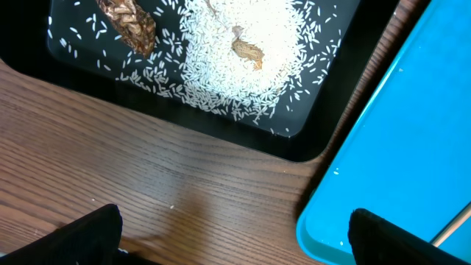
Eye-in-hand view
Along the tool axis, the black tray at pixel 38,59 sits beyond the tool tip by 13.4 centimetres.
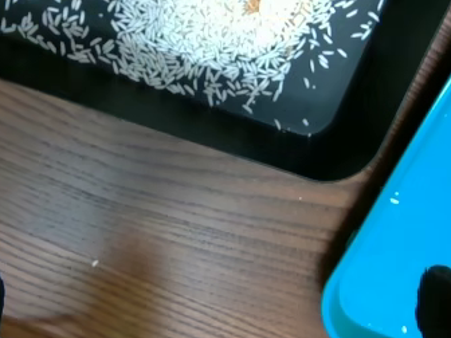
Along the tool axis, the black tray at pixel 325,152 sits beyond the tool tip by 13.1 centimetres.
